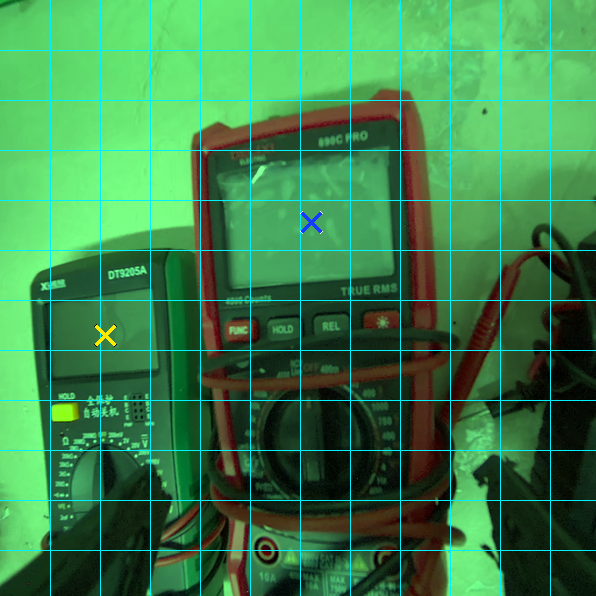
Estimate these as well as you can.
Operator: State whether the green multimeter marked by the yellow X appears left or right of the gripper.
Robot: left
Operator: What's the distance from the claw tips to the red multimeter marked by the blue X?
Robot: approximately 7.4 centimeters
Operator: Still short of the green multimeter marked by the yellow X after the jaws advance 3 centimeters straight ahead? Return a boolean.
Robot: true
